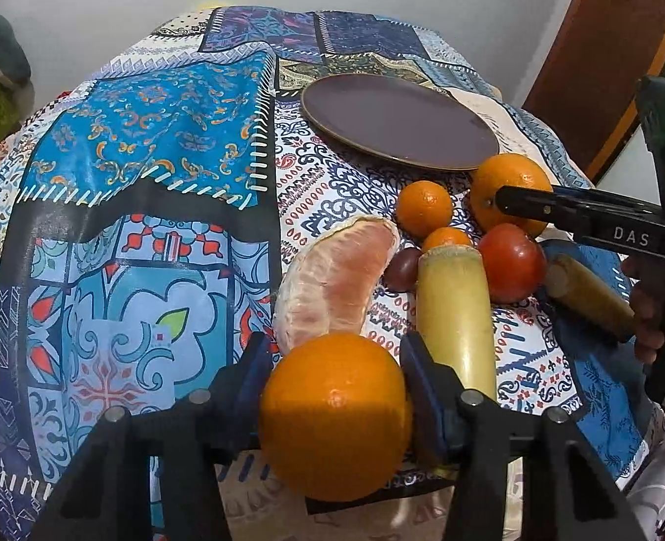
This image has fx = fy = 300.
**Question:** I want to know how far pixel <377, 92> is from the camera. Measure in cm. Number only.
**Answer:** 28.8

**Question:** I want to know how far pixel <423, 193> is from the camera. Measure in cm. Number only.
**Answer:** 17.4

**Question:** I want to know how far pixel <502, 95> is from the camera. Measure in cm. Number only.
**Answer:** 169.4

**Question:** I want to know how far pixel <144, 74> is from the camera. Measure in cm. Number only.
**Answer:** 26.3

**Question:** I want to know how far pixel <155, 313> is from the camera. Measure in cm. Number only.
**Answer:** 12.8

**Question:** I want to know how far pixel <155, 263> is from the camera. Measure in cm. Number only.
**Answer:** 13.6

